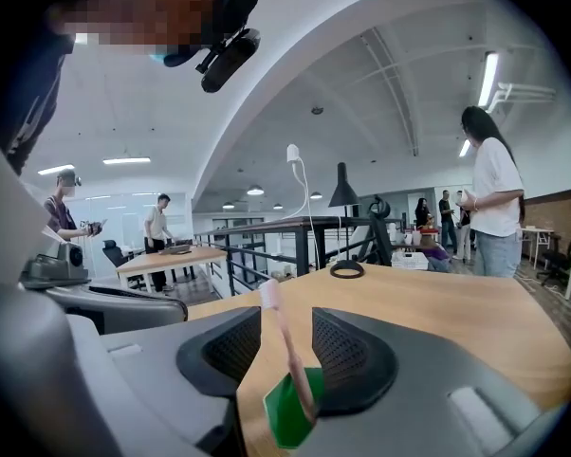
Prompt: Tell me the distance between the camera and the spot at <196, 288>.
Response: approximately 221 cm

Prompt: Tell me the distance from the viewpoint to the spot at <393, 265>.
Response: approximately 77 cm

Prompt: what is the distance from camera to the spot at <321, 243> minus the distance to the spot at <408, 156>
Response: approximately -301 cm

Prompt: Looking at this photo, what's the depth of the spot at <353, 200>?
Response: approximately 50 cm

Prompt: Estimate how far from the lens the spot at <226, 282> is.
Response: approximately 139 cm

